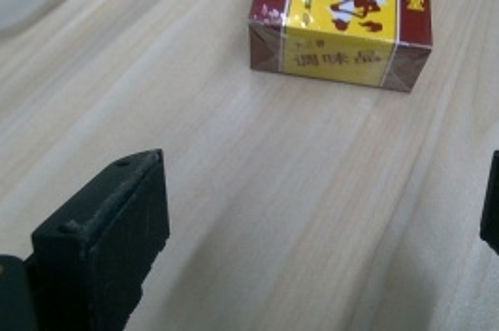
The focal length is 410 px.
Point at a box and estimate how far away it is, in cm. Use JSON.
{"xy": [341, 10], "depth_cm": 13.1}
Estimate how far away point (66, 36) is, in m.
0.152
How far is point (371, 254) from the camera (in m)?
0.119
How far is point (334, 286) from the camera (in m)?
0.114
